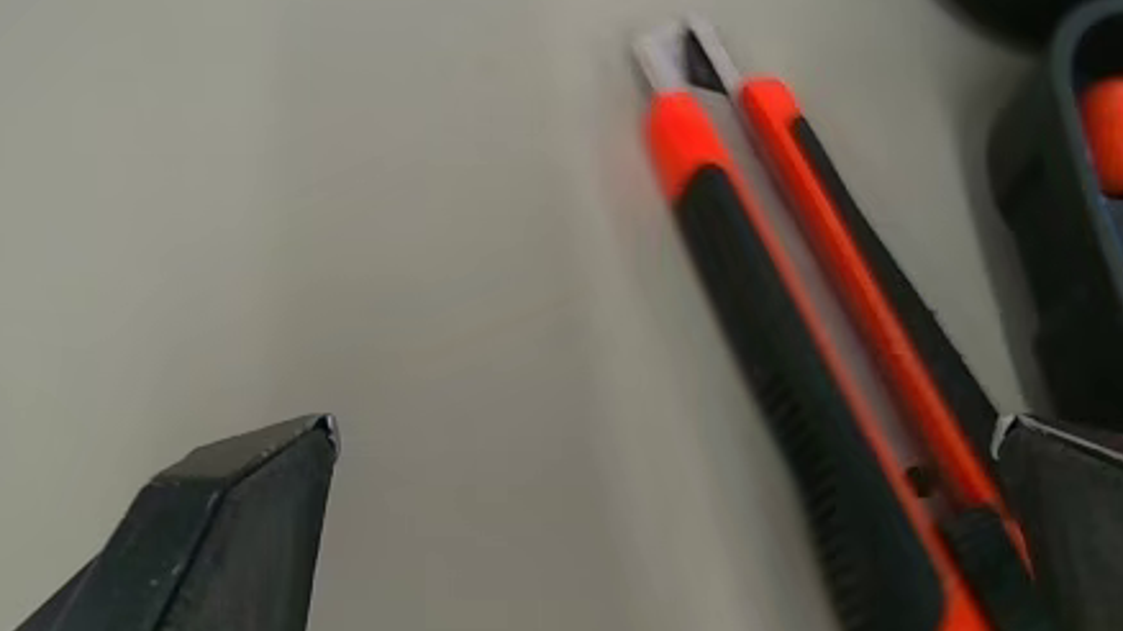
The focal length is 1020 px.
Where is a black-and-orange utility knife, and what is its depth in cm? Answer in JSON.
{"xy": [944, 627], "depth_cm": 14.9}
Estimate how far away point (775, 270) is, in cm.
17.0
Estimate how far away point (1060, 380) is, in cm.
18.3
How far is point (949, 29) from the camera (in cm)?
21.6
